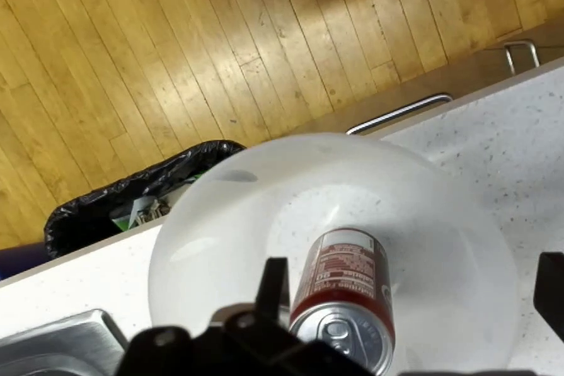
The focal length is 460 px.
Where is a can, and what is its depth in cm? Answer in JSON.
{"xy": [339, 315], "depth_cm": 22.4}
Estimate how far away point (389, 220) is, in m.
0.32
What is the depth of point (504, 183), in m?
0.30
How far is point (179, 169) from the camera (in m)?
0.73
